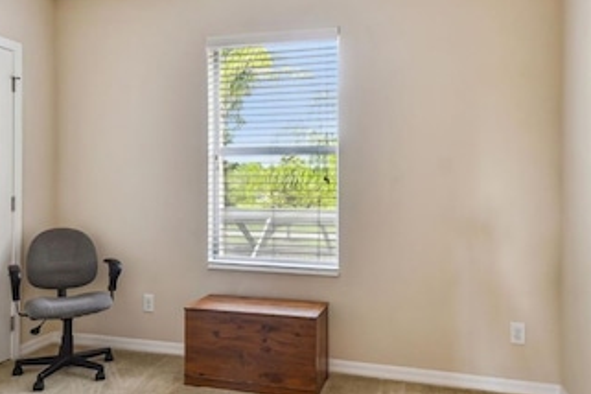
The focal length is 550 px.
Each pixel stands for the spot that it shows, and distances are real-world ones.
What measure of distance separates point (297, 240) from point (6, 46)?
2.31 m

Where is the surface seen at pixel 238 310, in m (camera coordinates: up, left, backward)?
(-0.67, 0.35, -3.23)

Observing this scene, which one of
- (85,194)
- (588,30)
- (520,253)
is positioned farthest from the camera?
(85,194)

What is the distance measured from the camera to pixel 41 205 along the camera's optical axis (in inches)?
153

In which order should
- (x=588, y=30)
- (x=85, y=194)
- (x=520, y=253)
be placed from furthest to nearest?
(x=85, y=194)
(x=520, y=253)
(x=588, y=30)

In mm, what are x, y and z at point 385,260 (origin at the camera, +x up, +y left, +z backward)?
(-389, -548, -3431)

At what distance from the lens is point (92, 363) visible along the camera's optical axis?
3.35 metres

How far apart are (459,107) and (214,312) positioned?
1894 mm

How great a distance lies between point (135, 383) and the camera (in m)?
3.25

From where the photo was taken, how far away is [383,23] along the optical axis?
11.1 feet

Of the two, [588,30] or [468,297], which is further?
[468,297]

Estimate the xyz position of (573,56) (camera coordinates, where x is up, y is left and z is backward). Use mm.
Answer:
(742, -1448, -2946)

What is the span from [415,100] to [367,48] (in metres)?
0.44

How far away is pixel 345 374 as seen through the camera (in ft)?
11.5

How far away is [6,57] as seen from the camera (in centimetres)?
348

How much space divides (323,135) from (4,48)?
2.18 m

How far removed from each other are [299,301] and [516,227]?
1.37 m

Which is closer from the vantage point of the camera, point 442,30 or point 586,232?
point 586,232

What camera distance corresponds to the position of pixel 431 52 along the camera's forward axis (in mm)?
3329

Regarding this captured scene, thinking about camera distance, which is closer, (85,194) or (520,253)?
(520,253)

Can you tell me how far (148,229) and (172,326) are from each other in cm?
71

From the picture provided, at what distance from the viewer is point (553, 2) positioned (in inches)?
124

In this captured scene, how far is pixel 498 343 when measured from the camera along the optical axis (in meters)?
3.29
